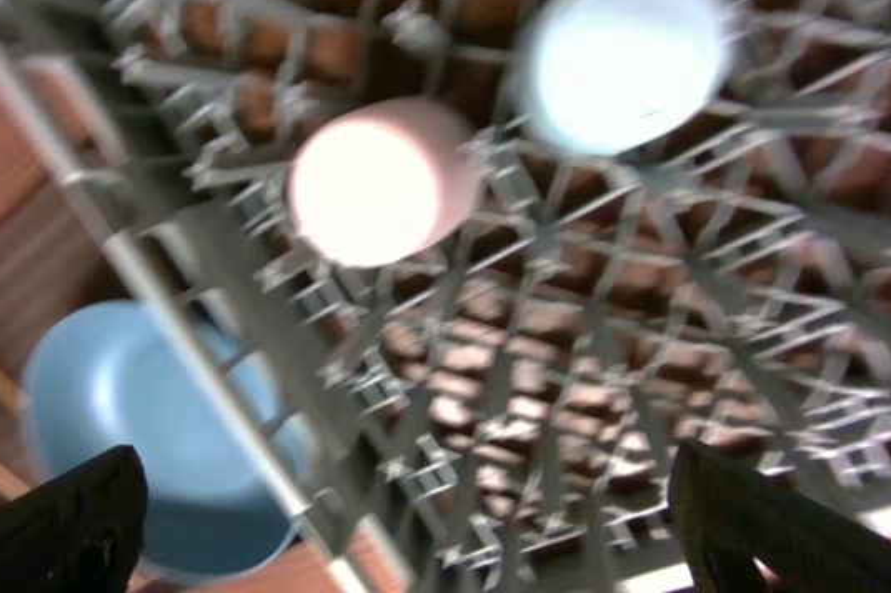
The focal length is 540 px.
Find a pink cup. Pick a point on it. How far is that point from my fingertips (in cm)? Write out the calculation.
Where the fingertips would meet: at (393, 489), depth ≈ 9.5 cm
Pink cup: at (383, 182), depth ≈ 19.5 cm
Forward = object depth - fingertip depth = 19.5 - 9.5 = 10.0 cm
Right of the fingertips ≈ -0.4 cm
Down from the fingertips ≈ -7.4 cm
Distance = √(forward² + right² + down²) = √(10.0² + (-0.4)² + (-7.4)²) = 12.4 cm
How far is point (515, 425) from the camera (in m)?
0.330
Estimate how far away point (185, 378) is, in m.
0.376
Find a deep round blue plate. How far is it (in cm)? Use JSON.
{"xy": [117, 393], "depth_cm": 39.2}
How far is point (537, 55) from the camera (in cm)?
16.8
